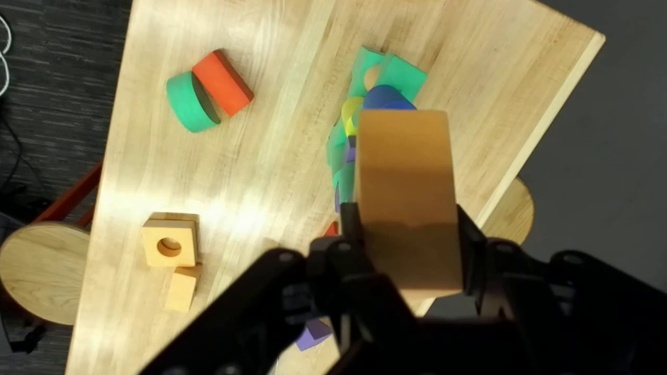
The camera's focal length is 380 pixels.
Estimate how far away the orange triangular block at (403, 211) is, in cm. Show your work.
Physical size: about 4.0 cm
Edge pixels: (359, 216), (456, 206)
Size in pixels = sqrt((456 - 359)^2 + (216 - 206)^2) = 98 px
Depth = focal length * physical size / size in pixels = 380 * 4.0 / 98 = 15.5 cm
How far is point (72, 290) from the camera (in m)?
1.022
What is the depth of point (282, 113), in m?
0.544
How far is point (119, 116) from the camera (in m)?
0.537
